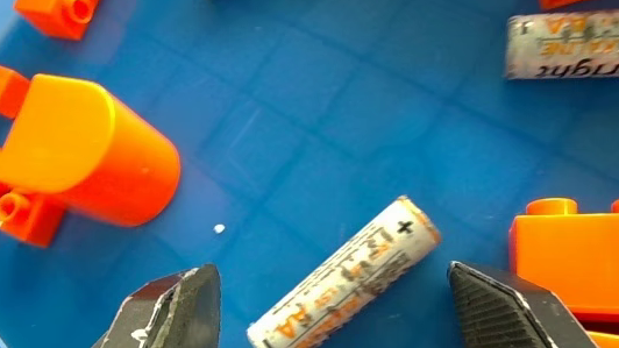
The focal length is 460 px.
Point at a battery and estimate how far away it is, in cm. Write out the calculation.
Pixel: (342, 284)
Edge pixels: (323, 263), (361, 307)
Span in pixels = √((361 − 323)² + (307 − 263)²) = 58 px
Actual span ≈ 1.3 cm
Distance from the camera = focal length × actual span / span in pixels = 460 × 1.3 / 58 = 10.3 cm
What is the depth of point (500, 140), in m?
0.105
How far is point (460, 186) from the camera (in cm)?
10.5
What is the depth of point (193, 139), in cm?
13.6
